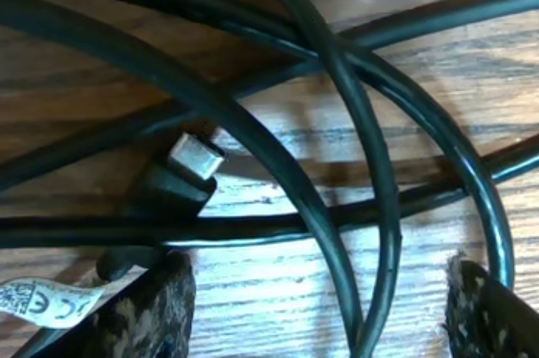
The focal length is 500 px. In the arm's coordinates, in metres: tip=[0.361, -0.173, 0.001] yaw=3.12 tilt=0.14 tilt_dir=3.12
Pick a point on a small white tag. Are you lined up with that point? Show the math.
Small white tag: at (53, 304)
Spot straight below the gripper: (322, 281)
Offset right in the picture ≈ -0.050 m
Offset up in the picture ≈ -0.002 m
Picture right, in the arm's axes = (cos(yaw), sin(yaw)) = (cos(3.12), sin(3.12)) = (-1.000, 0.022)
Picture up, in the arm's axes = (-sin(yaw), cos(yaw)) = (-0.022, -1.000)
Move = offset right × picture right + offset up × picture up = -0.050 × (-1.000, 0.022) + (-0.002) × (-0.022, -1.000) = (0.050, 0.001) m
New position = tip + move = (0.361, -0.173) + (0.050, 0.001) = (0.411, -0.172) m
Distance to move = √(0.050² + 0.001²) = 0.050 m
Lined up (within 0.02 m)? 0.050 ≥ 0.02, so no
